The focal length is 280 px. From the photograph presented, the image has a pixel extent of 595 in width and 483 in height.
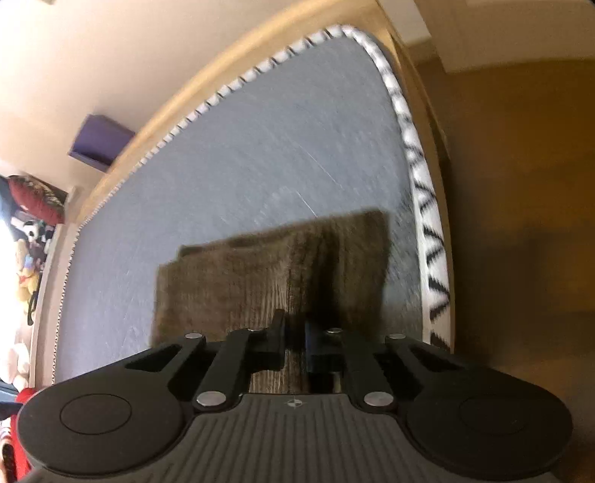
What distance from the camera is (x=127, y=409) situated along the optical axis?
0.046 meters

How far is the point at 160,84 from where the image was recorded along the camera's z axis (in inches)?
30.97

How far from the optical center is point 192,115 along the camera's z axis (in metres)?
0.464

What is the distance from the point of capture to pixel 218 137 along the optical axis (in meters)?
0.384

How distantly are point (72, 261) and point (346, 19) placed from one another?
55.29 inches

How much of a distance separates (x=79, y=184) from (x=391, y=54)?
4.777 ft

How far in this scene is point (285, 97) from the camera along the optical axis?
307mm

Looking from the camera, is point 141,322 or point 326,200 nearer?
point 326,200

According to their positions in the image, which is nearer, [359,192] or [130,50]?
[359,192]

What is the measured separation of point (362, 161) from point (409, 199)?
53mm

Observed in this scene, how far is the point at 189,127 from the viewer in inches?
19.05

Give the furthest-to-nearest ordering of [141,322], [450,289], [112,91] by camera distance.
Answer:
[112,91]
[141,322]
[450,289]

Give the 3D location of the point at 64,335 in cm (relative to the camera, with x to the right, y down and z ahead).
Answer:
(-93.3, 36.4, 79.9)

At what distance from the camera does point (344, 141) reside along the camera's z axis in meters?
0.227

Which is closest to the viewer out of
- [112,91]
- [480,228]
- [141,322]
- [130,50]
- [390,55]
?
[390,55]

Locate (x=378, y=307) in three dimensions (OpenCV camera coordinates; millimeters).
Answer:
(46, 37, 155)

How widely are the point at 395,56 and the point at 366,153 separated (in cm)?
15.2

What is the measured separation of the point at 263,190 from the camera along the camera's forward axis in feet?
0.901

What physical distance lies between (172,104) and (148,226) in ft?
0.797

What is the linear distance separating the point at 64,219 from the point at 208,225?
122.4cm

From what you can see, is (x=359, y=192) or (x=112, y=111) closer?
(x=359, y=192)

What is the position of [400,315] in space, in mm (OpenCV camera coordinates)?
(60, 42, 152)

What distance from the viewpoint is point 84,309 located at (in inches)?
25.02
